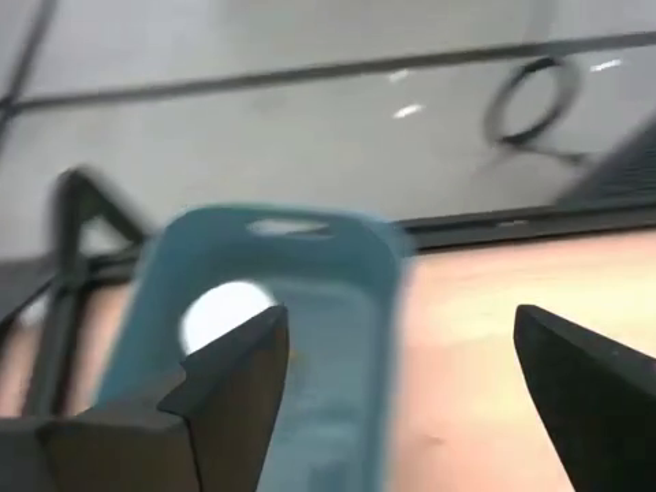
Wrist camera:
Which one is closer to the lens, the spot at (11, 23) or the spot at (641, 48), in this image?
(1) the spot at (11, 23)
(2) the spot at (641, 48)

2

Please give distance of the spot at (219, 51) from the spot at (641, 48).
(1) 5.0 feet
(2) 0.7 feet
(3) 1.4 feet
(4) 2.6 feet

1

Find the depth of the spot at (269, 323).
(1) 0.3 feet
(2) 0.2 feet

1

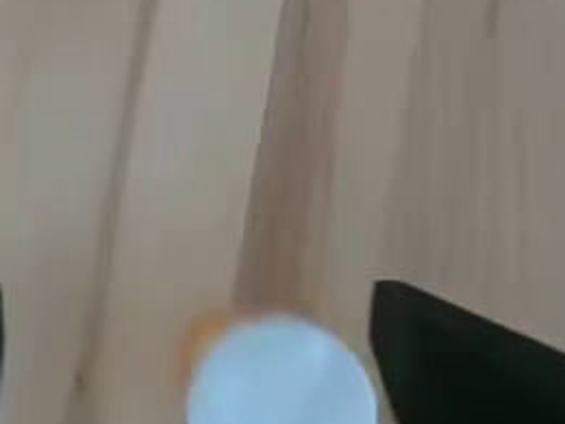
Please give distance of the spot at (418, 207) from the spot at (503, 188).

0.1 feet.

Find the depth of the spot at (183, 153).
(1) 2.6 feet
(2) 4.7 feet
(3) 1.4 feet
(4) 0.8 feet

4

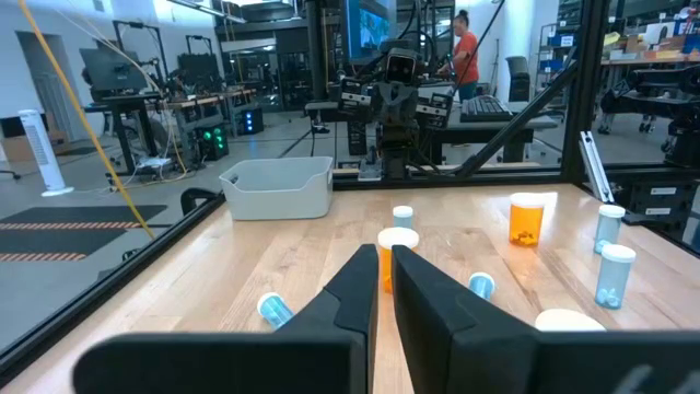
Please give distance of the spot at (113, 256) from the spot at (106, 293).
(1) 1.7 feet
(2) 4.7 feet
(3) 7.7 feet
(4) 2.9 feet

3

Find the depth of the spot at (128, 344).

0.1 feet.

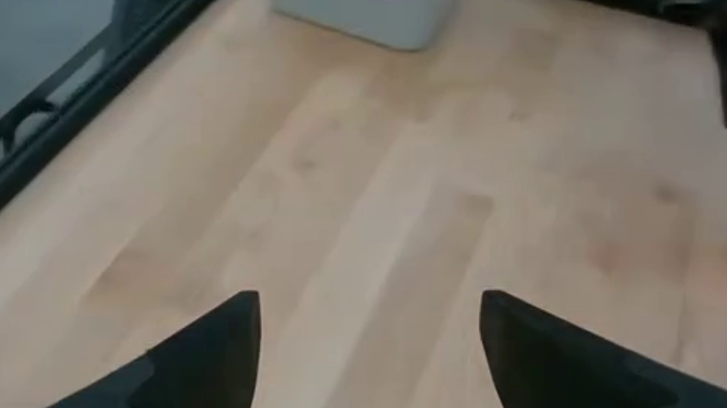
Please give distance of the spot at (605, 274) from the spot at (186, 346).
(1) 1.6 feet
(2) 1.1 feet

2

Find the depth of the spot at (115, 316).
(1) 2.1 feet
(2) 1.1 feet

2

